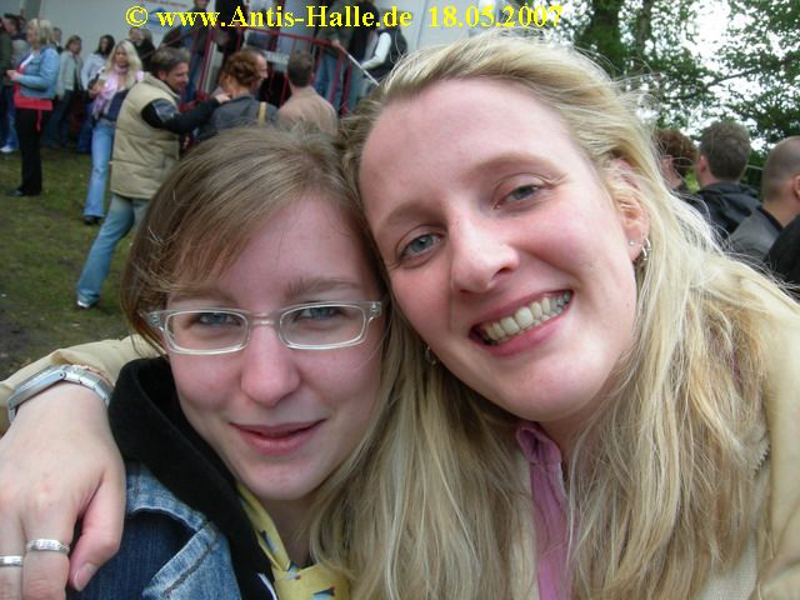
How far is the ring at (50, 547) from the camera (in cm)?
39.5
